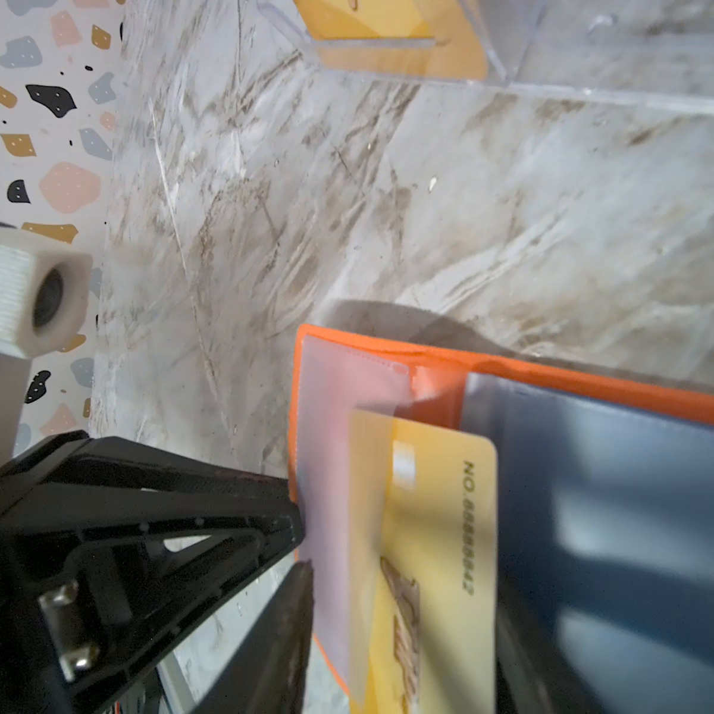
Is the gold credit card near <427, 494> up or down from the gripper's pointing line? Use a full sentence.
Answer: For pointing at the gold credit card near <427, 494>, the required vertical shift in the tool frame is up.
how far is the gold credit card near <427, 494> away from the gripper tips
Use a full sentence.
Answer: The gap between the jaw tips and the gold credit card near <427, 494> is about 23 mm.
